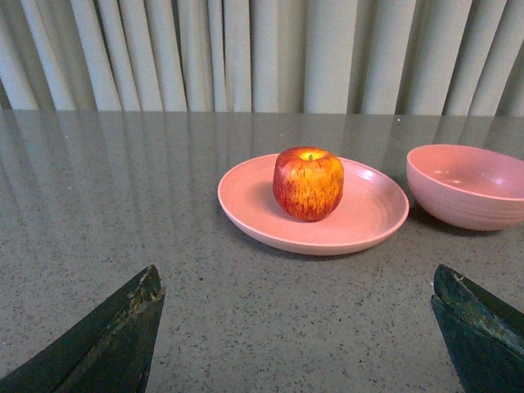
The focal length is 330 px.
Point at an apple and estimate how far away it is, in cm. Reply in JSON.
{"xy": [308, 176], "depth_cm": 29.5}
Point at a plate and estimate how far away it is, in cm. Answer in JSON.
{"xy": [372, 210], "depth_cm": 34.9}
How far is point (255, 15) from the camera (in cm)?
61.3
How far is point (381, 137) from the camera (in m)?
0.594
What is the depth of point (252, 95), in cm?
70.1
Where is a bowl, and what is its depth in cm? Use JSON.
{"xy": [461, 196], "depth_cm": 28.4}
